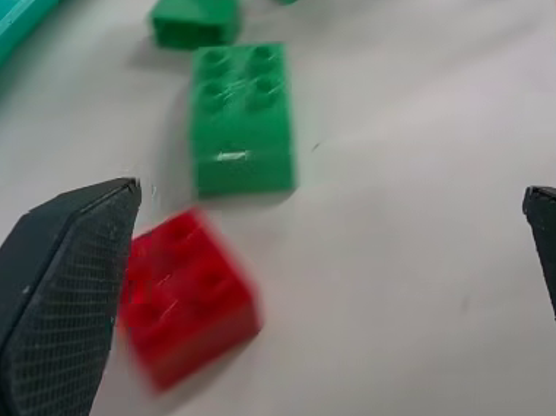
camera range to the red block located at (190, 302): 13.3 cm
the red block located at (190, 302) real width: 2.9 cm
